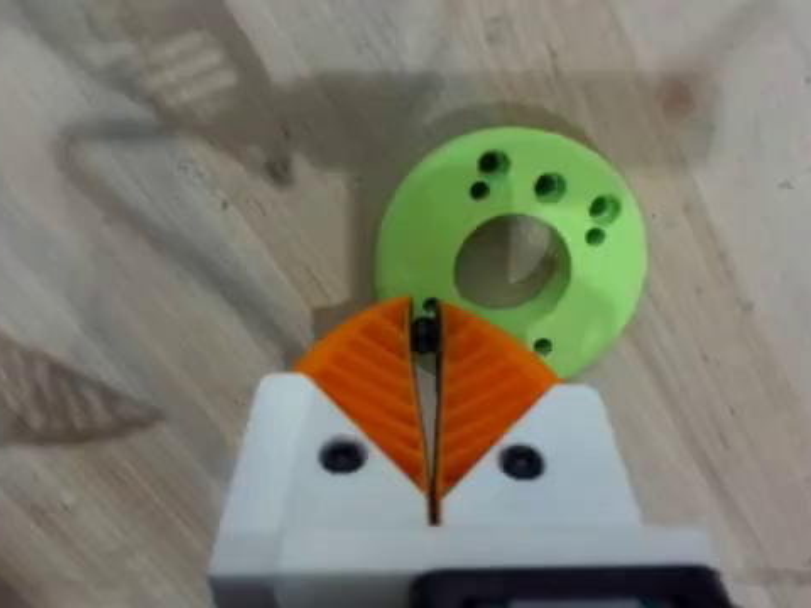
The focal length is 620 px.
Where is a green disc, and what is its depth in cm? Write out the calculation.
Position in the image: (507, 169)
Edges: (401, 185), (640, 291)
Span in pixels = √((640 - 401)² + (291 - 185)²) = 261 px
Actual span ≈ 8.4 cm
Distance from the camera = focal length · actual span / span in pixels = 620 · 8.4 / 261 = 20.0 cm
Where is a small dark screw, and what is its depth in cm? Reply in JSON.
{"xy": [519, 456], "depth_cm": 14.4}
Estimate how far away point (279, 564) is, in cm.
11.3
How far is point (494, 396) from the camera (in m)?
0.158
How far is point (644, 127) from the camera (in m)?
0.207
